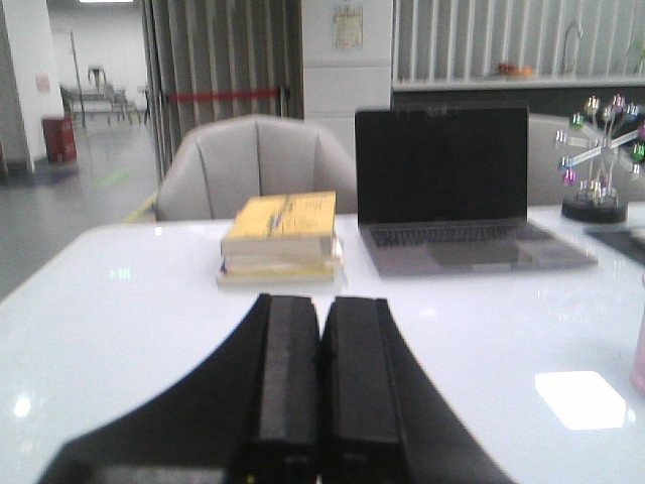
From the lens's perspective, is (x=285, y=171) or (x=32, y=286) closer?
(x=32, y=286)

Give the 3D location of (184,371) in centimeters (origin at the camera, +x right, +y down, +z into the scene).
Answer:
(-12.9, 14.1, 46.3)

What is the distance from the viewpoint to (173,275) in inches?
26.87

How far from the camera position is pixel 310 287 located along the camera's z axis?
25.00 inches

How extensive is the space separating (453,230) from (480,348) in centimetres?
34.6

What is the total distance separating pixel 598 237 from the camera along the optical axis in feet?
2.619

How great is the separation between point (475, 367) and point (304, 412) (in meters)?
0.423

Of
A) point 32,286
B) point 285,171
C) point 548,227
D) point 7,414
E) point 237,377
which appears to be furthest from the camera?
point 285,171

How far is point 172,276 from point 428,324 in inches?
13.83

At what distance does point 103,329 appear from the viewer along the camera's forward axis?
0.539 metres

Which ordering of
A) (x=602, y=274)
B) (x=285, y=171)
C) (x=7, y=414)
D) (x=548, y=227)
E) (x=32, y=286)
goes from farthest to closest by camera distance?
(x=285, y=171), (x=548, y=227), (x=602, y=274), (x=32, y=286), (x=7, y=414)

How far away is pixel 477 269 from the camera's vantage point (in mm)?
669

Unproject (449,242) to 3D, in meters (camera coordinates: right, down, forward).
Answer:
(0.195, 0.035, 0.763)

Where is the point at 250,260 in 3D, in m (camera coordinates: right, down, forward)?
(-0.095, 0.053, 0.642)

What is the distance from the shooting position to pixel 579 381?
438 millimetres

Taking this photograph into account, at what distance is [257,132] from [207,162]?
0.148 metres

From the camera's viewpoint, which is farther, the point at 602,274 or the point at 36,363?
the point at 602,274

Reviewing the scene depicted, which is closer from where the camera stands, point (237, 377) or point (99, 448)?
point (99, 448)

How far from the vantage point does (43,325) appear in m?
0.544

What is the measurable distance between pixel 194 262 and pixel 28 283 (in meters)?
0.207

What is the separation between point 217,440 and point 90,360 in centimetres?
48.0

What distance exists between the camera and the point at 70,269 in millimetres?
689

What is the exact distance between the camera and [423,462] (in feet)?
0.218
